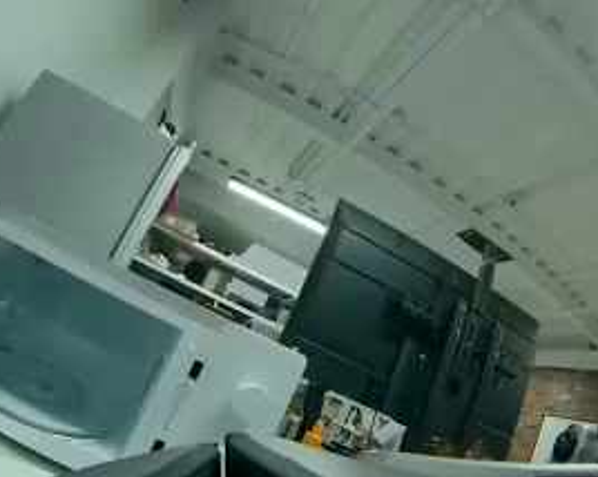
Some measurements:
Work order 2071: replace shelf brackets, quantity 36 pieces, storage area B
how far apart the spot seen at (16, 375) and the point at (99, 88)
(in m) Reply in plain English.
Answer:
The distance of the spot seen at (16, 375) from the point at (99, 88) is about 1.57 metres.
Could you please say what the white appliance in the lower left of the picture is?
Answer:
It is a microwave oven.
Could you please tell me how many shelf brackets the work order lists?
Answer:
36 pieces
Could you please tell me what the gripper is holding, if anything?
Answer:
Nothing that can be seen
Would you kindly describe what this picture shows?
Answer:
It is a tilted indoor view with a white microwave, cluttered shelves, the back of a large mounted screen, a white ceiling with a lit tube light, and part of a brick wall.
Roughly how much farther back than the spot seen at (16, 375) is the point at (248, 114) (m)? Reply in plain English.
Answer:
The camera's distance to the point at (248, 114) is greater than its distance to the spot seen at (16, 375) by 2.75 metres.
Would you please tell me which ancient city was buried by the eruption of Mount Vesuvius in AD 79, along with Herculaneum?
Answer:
Pompeii
